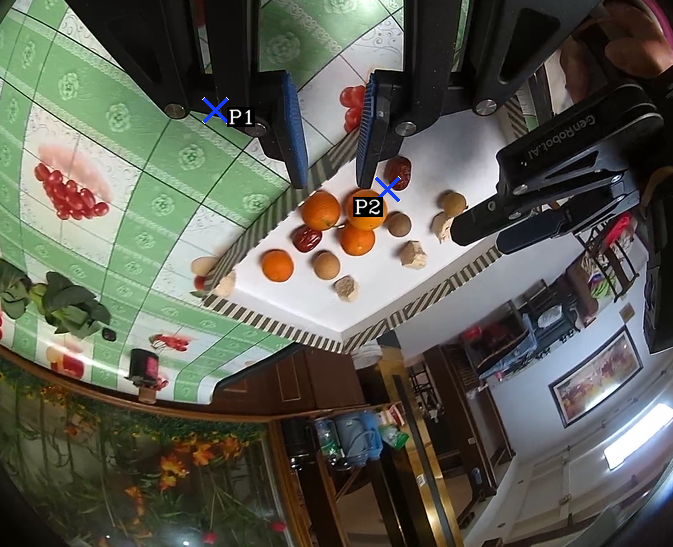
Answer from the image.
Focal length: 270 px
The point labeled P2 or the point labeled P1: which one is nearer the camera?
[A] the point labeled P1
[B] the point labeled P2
A

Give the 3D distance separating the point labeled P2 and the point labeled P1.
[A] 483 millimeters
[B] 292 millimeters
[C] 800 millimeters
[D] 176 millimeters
D

